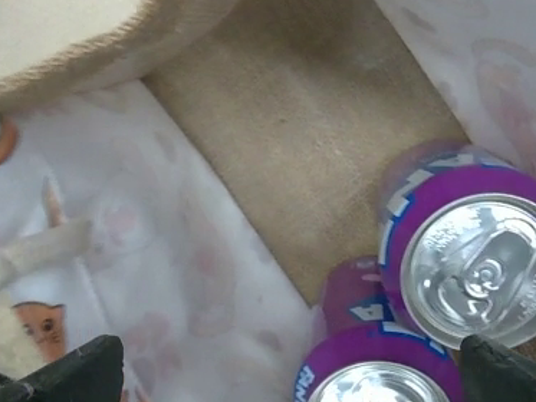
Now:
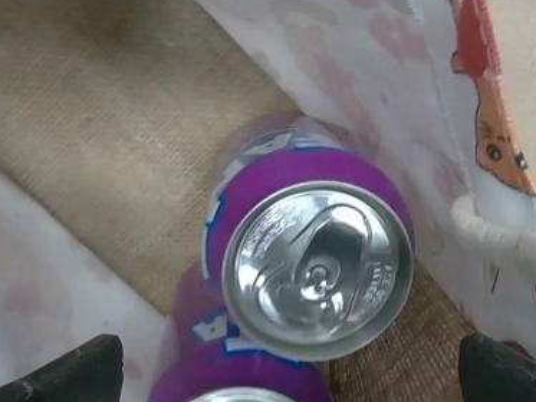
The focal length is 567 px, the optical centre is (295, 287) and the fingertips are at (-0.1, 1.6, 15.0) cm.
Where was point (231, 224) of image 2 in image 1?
[419, 219]
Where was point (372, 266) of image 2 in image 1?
[534, 277]
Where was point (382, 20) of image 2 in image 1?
out of view
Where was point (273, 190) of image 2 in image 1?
[461, 196]
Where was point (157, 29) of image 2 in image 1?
[357, 52]
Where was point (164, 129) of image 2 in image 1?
[344, 139]
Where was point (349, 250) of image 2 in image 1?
[516, 260]
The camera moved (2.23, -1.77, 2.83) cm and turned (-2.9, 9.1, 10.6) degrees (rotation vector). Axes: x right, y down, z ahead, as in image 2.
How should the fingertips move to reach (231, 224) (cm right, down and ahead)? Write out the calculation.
In image 1: (419, 219)
Lens distortion: small
With the camera's turn undone = (419, 219) rotated by (2.9, -9.1, -10.6) degrees = (311, 178)
Disparity in x = 311 - 231 = 80 px
Pixels from centre = 311 - 295 = 16 px
Depth = (focal length * move right - pixels from centre * move ahead) / disparity = (567 * 2.23 - 16 * 2.83) / 80 = (1264.41 - 45.28) / 80 = 1219.13 / 80 = 15.2 cm
Right of the camera = (x - centre x) * depth / focal length = (231 - 295) * 15.2 / 567 = -1.7 cm
Down from the camera = (y - centre y) * depth / focal length = (224 - 287) * 15.2 / 567 = -1.7 cm
From the fingertips = (right, down, depth) - fingertips = (-1.7, -1.7, 15.2) - (-0.1, 1.6, 15.0) = (-1.6, -3.3, 0.2) cm
Between the fingers? no
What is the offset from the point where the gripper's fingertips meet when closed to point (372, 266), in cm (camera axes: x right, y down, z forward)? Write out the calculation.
In image 1: (534, 277)
Lens distortion: small
With the camera's turn undone = (534, 277) rotated by (2.9, -9.1, -10.6) degrees = (427, 216)
Disparity in x = 427 - 372 = 55 px
Pixels from centre = 427 - 295 = 132 px
Depth = (focal length * move right - pixels from centre * move ahead) / disparity = (567 * 2.23 - 132 * 2.83) / 55 = (1264.41 - 373.56) / 55 = 890.85 / 55 = 16.2 cm
Right of the camera = (x - centre x) * depth / focal length = (372 - 295) * 16.2 / 567 = 2.2 cm
Down from the camera = (y - centre y) * depth / focal length = (266 - 287) * 16.2 / 567 = -0.6 cm
From the fingertips = (right, down, depth) - fingertips = (2.2, -0.6, 16.2) - (-0.1, 1.6, 15.0) = (2.3, -2.2, 1.2) cm
Between the fingers? no
